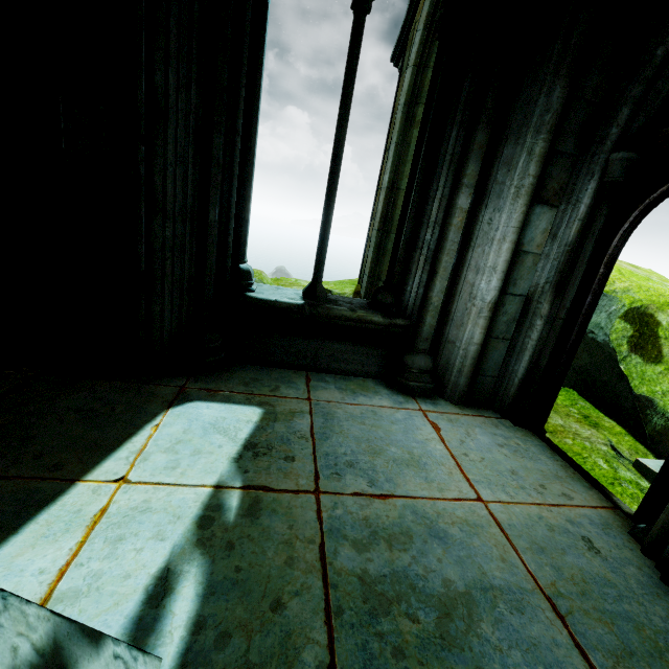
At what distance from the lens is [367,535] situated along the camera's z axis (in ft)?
5.88

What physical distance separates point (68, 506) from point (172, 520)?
51 cm

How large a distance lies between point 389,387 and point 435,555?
6.31 ft

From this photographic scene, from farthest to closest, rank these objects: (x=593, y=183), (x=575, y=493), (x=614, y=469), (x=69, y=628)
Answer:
(x=614, y=469) → (x=593, y=183) → (x=575, y=493) → (x=69, y=628)

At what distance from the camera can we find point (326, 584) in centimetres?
151

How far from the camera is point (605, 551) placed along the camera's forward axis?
1.98 metres

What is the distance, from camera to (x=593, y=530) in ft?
6.97

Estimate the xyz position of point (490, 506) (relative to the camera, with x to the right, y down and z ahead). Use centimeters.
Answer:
(101, 111, 216)

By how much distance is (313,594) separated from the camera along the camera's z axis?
4.80 ft

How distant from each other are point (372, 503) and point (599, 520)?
1.56 meters

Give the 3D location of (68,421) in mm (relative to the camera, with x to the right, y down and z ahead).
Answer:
(-1758, 577, 2211)

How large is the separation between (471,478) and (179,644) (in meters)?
1.95

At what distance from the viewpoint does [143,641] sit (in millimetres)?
1208

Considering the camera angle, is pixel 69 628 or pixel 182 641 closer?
pixel 69 628

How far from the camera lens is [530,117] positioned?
8.99ft

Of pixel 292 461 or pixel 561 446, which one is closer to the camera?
pixel 292 461

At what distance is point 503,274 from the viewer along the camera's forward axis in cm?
303

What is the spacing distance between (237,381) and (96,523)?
1619mm

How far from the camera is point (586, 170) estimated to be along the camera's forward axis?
275 cm

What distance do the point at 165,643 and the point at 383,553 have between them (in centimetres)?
99

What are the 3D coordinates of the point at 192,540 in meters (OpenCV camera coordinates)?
(-0.67, 0.98, 1.59)

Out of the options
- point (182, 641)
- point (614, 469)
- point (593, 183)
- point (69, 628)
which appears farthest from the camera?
point (614, 469)
